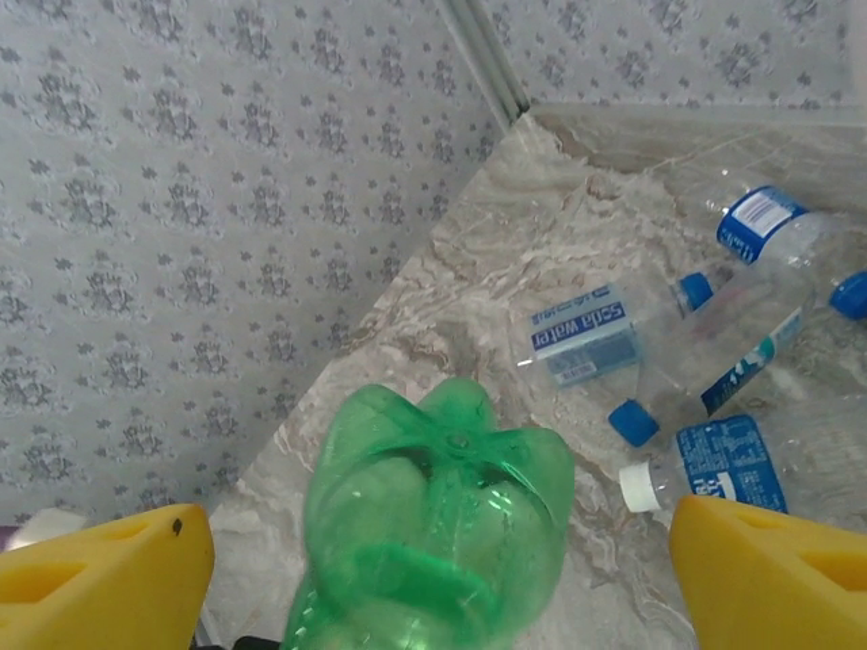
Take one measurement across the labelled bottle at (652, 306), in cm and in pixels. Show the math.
Actual size ≈ 19.8 cm
Edges: (517, 365), (731, 273)
Apparent size = sqrt((731 - 517)^2 + (365 - 273)^2) = 233 px
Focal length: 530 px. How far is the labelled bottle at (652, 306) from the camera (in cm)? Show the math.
Depth = focal length * actual size / apparent size = 530 * 19.8 / 233 = 45.0 cm
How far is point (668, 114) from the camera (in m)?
0.585
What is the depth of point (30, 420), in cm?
50.9
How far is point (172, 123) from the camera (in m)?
0.512
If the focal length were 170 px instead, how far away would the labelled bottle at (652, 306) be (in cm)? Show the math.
Depth = focal length * actual size / apparent size = 170 * 19.8 / 233 = 14.4 cm
